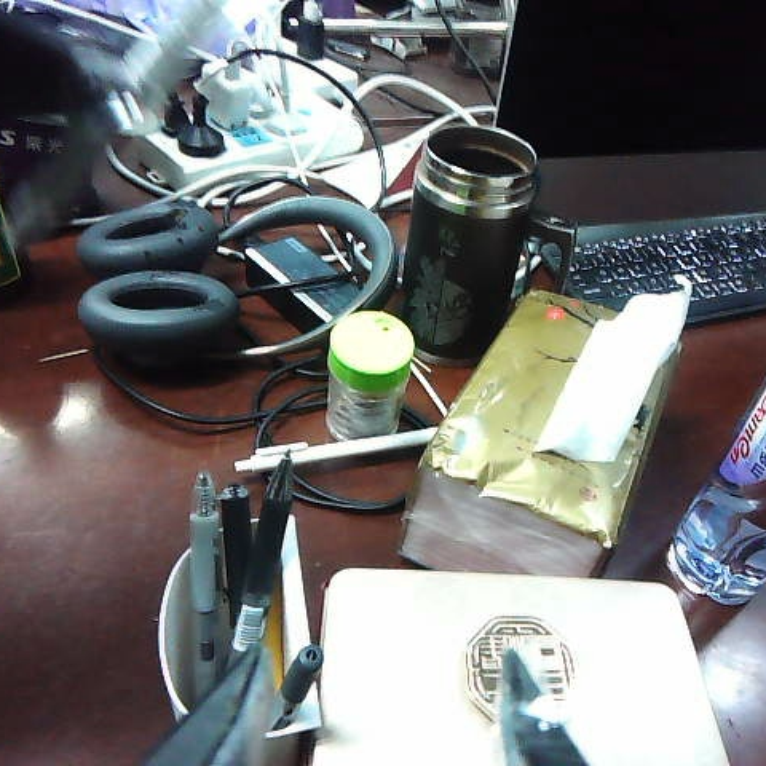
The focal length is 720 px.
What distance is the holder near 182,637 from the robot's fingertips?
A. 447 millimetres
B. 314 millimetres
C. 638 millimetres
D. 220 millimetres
D
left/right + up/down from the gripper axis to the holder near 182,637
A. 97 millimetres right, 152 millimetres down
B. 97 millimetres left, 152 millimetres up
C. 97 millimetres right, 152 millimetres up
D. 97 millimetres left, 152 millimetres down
D
